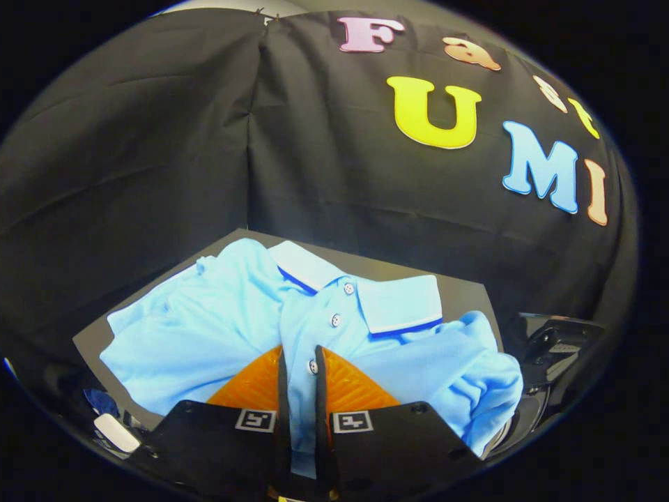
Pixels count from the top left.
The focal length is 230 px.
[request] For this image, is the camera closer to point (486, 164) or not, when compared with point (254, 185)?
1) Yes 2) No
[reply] 1)
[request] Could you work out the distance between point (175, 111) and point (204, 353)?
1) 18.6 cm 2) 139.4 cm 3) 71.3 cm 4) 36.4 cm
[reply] 3)
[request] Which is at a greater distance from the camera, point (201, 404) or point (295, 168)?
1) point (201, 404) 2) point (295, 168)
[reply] 2)
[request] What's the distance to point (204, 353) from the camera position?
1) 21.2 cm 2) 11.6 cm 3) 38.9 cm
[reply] 2)
